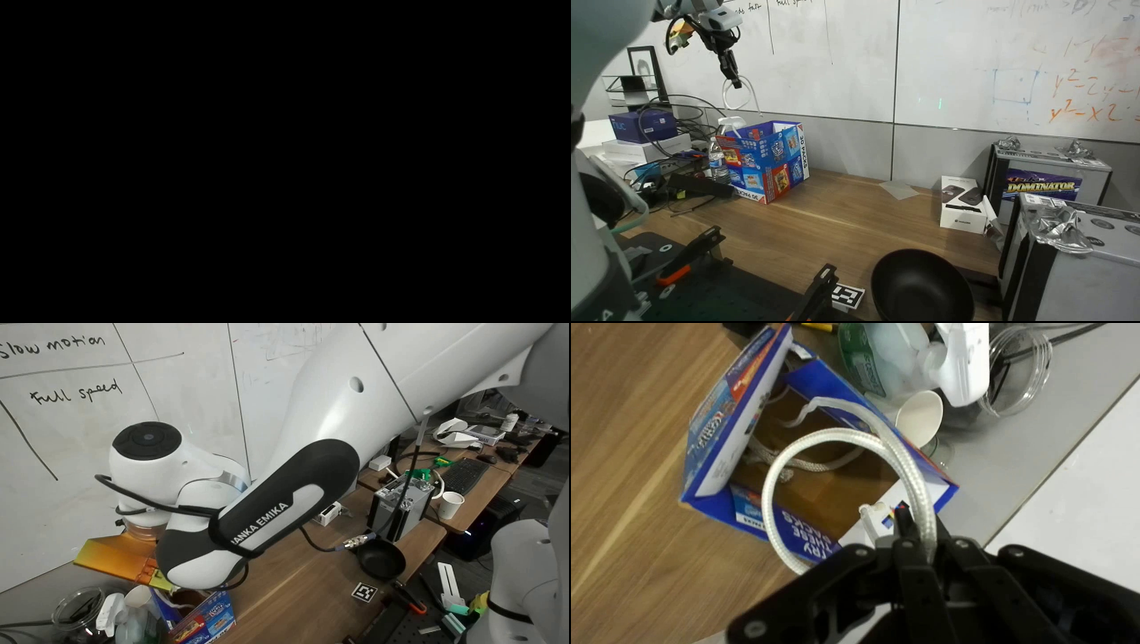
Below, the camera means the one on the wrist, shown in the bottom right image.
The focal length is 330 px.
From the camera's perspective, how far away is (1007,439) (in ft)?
1.774

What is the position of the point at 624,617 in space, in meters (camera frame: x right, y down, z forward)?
(-0.387, 0.221, 0.546)

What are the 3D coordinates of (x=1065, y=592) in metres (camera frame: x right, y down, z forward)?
(0.065, 0.034, 0.103)

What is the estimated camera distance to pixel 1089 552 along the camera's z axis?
39.5cm

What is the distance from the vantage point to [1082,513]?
1.372ft

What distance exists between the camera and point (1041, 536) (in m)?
0.437

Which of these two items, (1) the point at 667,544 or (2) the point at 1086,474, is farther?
(1) the point at 667,544

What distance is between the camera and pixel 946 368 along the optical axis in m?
0.316

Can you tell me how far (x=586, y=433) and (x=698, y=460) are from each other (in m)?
0.234

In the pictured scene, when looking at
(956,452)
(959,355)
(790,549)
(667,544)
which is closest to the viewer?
(959,355)

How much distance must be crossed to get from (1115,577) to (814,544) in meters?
0.341

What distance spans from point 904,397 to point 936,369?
0.337 ft

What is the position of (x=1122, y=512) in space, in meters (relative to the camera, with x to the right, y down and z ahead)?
(0.318, 0.033, 0.391)

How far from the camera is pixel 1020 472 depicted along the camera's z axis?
1.638ft

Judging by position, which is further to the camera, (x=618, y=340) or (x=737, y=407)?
(x=618, y=340)

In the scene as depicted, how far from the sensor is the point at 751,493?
0.368m

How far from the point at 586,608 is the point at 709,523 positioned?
0.737ft

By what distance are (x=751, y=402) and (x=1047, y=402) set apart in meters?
0.477

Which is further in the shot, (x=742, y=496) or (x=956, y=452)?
(x=956, y=452)

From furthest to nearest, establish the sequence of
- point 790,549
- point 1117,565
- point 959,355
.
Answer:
point 1117,565 → point 790,549 → point 959,355

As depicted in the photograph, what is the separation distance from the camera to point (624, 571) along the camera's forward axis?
50.9 cm

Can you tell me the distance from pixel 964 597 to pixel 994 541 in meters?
0.407

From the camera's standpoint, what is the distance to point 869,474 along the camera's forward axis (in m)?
0.517
